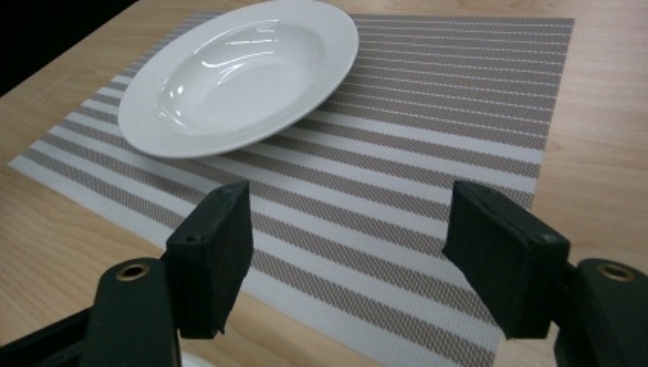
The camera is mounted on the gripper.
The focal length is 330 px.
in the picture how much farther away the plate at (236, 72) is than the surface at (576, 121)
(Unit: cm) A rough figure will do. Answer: 12 centimetres.
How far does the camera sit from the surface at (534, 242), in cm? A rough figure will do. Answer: 7 centimetres.
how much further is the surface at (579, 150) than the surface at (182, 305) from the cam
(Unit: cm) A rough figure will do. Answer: 12 centimetres.
